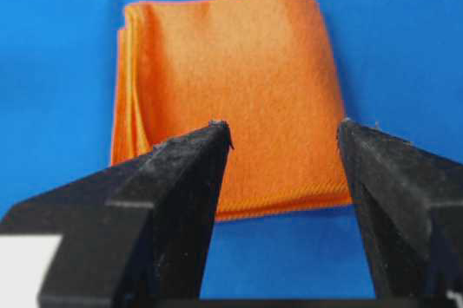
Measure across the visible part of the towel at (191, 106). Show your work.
Actual size: about 14.5 cm
Opposite edges: (113, 117), (338, 87)
Size in the image = sqrt((338 - 113)^2 + (117 - 87)^2) = 227 px
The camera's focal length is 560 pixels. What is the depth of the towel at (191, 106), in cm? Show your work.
Distance = focal length * actual size / size in the image = 560 * 14.5 / 227 = 35.8 cm
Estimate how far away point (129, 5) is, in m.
0.401
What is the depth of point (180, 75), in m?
0.375
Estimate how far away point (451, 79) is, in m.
0.367
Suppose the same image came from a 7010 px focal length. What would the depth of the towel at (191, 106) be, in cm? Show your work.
Distance = focal length * actual size / size in the image = 7010 * 14.5 / 227 = 447.8 cm
